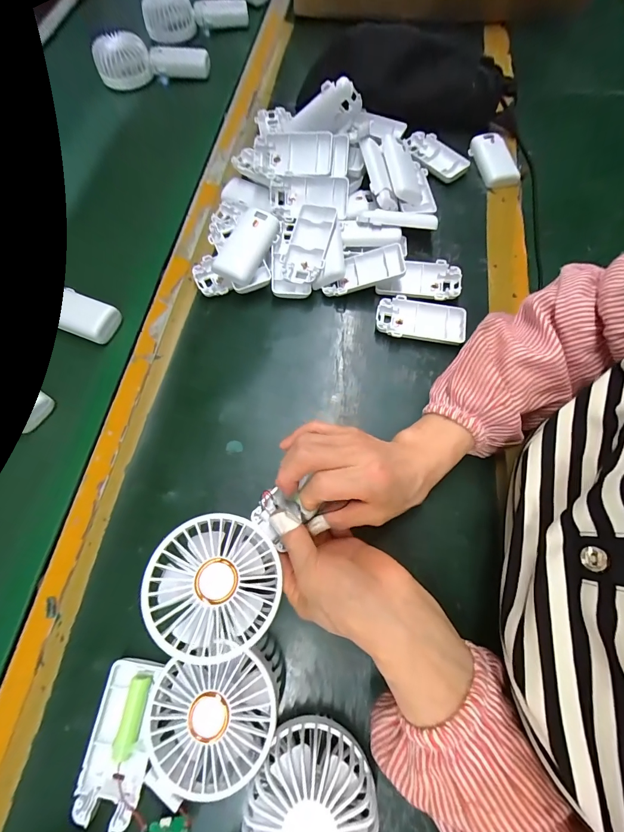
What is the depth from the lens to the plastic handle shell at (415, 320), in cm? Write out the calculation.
Edges: (375, 314), (466, 325)
Physical size across the view ≈ 10.0 cm
Apparent size = √((466 − 375)² + (325 − 314)²) = 92 px
Focal length ≈ 340 px
Depth = focal length × physical size / apparent size = 340 × 10.0 / 92 = 37.0 cm
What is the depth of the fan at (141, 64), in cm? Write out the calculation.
Edges: (95, 66), (205, 49)
Physical size across the view ≈ 18.9 cm
Apparent size = √((205 − 95)² + (66 − 49)²) = 111 px
Depth = focal length × physical size / apparent size = 340 × 18.9 / 111 = 57.9 cm
